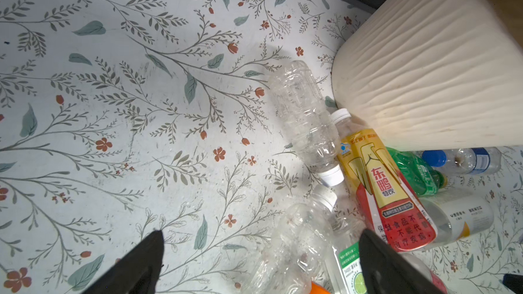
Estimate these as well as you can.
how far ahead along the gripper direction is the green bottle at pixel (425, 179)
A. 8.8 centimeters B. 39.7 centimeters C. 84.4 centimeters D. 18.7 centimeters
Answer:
D.
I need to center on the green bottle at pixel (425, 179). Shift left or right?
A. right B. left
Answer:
A.
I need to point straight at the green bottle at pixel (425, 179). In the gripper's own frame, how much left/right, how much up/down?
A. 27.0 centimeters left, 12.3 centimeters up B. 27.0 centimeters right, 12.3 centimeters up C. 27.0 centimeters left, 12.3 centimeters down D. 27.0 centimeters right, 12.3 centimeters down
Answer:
D.
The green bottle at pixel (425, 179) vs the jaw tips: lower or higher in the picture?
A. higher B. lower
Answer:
A.
